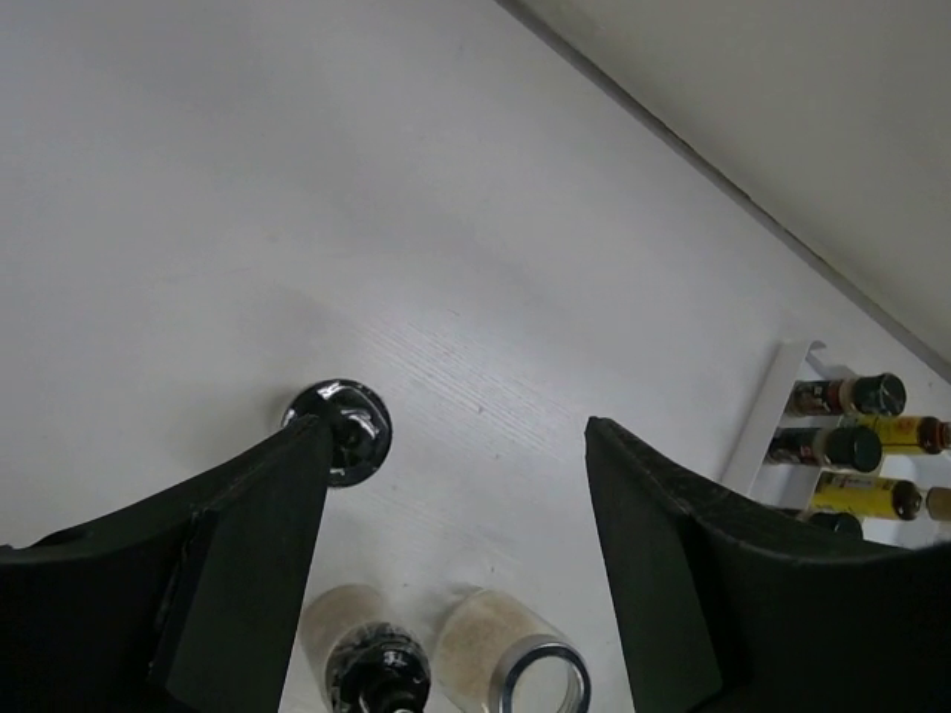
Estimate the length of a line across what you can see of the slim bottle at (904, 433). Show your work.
Real size ≈ 3.5 cm
Opposite edges: (904, 416), (904, 453)
Apparent size = 453 - 416 = 37 px
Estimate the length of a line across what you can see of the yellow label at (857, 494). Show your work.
Real size ≈ 6.6 cm
Opposite edges: (816, 491), (891, 498)
Apparent size = √((891 - 816)² + (498 - 491)²) = 75 px
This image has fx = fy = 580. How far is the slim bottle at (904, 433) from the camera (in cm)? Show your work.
Depth = focal length · real size / apparent size = 580 · 3.5 / 37 = 54.9 cm
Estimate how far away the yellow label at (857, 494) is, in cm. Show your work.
Depth = focal length · real size / apparent size = 580 · 6.6 / 75 = 51.0 cm
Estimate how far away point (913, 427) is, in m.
0.539
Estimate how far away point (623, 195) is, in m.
0.553
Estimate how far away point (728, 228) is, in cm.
60.4
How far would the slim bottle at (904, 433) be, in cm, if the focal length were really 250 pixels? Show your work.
Depth = focal length · real size / apparent size = 250 · 3.5 / 37 = 23.6 cm
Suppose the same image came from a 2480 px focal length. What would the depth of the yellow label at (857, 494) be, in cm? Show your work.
Depth = focal length · real size / apparent size = 2480 · 6.6 / 75 = 218.2 cm
